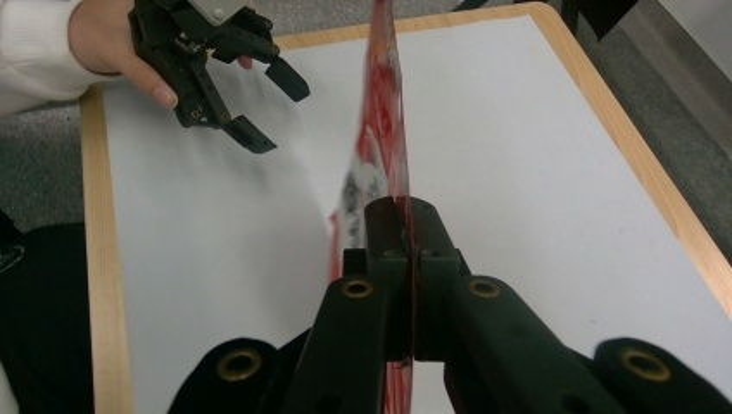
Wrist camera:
Prompt: depth of the surface at (420, 338)
Response: About 3.2 inches

Prompt: Where along the depth axis is the surface at (506, 180), counting from the camera?
Response: About 14.8 inches

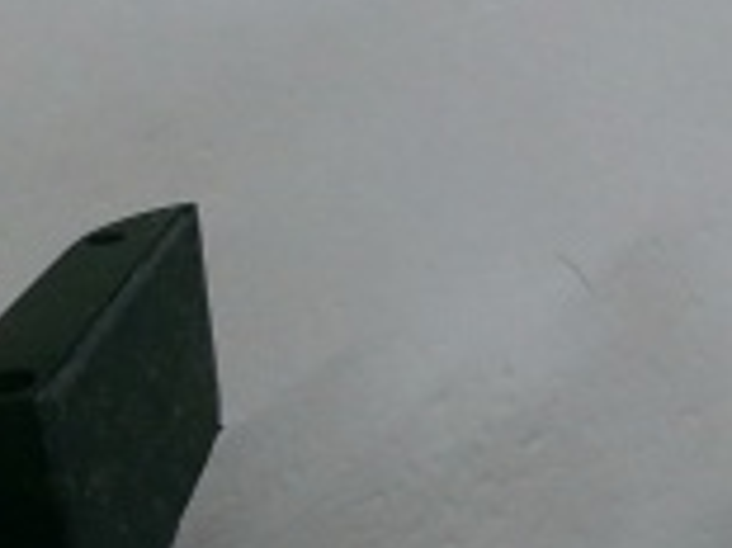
Prompt: depth of the surface at (720, 101)
Response: About 5.9 inches

Prompt: Where along the depth axis is the surface at (276, 106), counting from the camera?
Response: About 5.7 inches

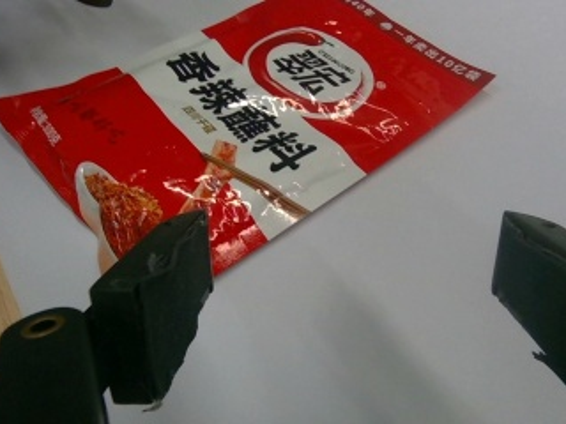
Prompt: depth of the surface at (400, 320)
Response: About 6.0 inches

Prompt: Where along the depth axis is the surface at (133, 258), counting from the camera?
Response: About 3.0 inches

